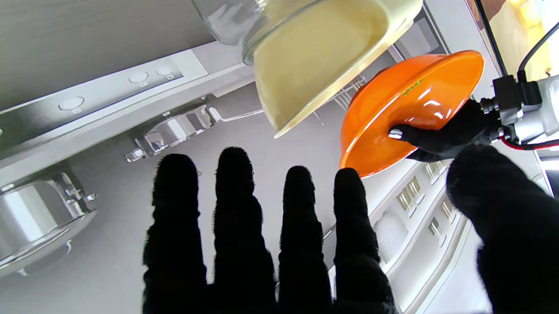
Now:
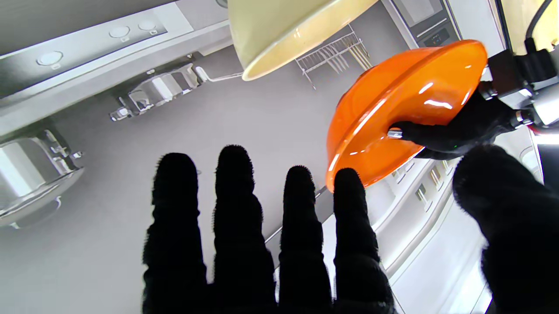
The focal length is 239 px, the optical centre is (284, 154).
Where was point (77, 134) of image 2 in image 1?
[92, 176]
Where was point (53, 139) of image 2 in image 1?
[68, 181]
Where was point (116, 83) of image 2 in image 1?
[133, 125]
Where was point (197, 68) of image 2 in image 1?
[210, 109]
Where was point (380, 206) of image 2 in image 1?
[394, 243]
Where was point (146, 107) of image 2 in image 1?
[160, 147]
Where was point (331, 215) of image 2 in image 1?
hidden
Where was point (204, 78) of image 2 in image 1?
[216, 118]
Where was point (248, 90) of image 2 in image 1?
[261, 129]
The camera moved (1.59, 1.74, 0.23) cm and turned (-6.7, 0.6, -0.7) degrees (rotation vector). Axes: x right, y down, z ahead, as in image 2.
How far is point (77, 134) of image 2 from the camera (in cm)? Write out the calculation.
In image 1: (92, 176)
Lens distortion: small
With the camera's turn undone = (92, 176) rotated by (6.7, -0.6, 0.7) degrees = (88, 146)
Shift in y = 146 - 134 = 12 px
Pixels from centre = 146 - 154 = -8 px
Depth = (focal length * move down - pixels from centre * move ahead) / shift = (239 * 1.74 - (-8) * 0.23) / 12 = (415.86 - (-1.84)) / 12 = 417.7 / 12 = 34.8 cm
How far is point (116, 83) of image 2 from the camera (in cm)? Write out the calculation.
In image 1: (133, 125)
Lens distortion: small
With the camera's turn undone = (133, 125) rotated by (6.7, -0.6, 0.7) degrees = (127, 94)
Shift in x = 127 - 116 = 11 px
Pixels from centre = 127 - 284 = -157 px
Depth = (focal length * move right - pixels from centre * move ahead) / shift = (239 * 1.59 - (-157) * 0.23) / 11 = (380.01 - (-36.11)) / 11 = 416.12 / 11 = 37.8 cm
